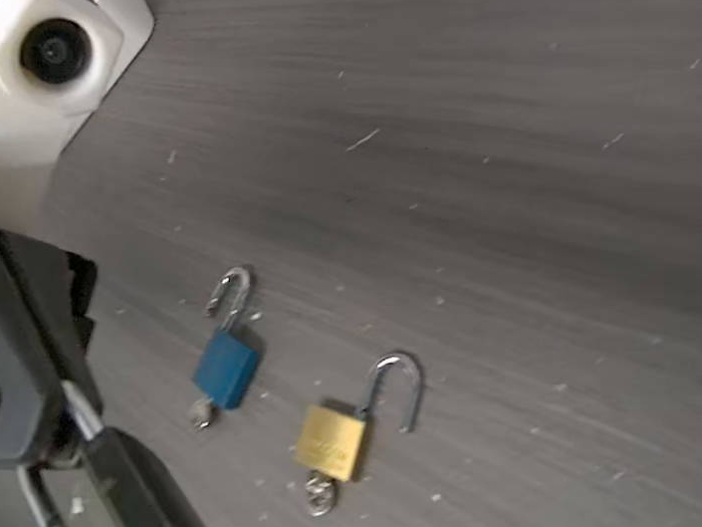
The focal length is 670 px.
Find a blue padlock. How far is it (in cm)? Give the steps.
Pixel: (224, 373)
Opposite edges: (219, 409), (243, 265)
Span in pixels = √((243 - 219)² + (409 - 265)²) = 146 px
Actual span ≈ 8.6 cm
Depth = focal length × actual span / span in pixels = 670 × 8.6 / 146 = 39.5 cm
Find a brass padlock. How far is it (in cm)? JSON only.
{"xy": [330, 443], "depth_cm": 32.2}
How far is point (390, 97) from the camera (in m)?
0.395
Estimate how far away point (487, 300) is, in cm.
30.6
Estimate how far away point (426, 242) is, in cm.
34.0
